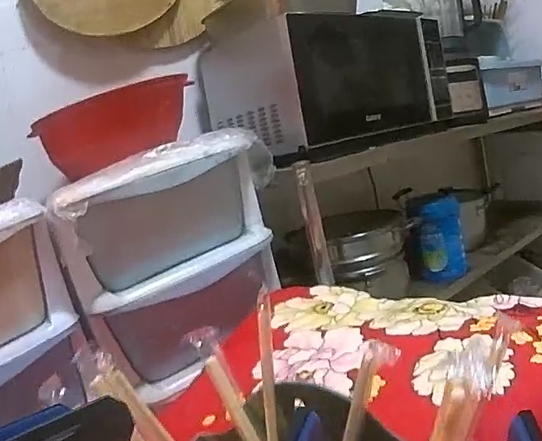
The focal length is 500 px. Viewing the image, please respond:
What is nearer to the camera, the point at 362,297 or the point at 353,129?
the point at 362,297

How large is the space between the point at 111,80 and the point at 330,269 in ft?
2.071

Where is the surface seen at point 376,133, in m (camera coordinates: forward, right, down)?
(0.989, 0.207, -0.179)

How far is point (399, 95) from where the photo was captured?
1.032 m

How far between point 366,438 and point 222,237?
0.628 metres

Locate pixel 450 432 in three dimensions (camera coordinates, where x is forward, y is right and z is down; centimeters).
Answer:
(13.7, 5.4, 6.6)

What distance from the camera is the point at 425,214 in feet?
3.563

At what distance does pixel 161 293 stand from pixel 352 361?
0.329 metres

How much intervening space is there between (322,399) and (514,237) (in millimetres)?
1269

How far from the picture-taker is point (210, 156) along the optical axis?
30.19 inches

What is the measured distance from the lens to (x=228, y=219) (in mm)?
849

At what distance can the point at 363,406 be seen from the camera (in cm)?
22.4

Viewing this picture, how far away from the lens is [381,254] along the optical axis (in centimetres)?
96.8

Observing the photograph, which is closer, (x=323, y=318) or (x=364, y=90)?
(x=323, y=318)

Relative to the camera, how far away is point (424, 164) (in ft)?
5.376

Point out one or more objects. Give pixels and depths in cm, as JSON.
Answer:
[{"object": "microwave", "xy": [362, 77], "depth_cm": 97.0}]

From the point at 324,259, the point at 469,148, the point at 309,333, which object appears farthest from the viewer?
the point at 469,148

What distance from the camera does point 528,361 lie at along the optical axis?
0.429m
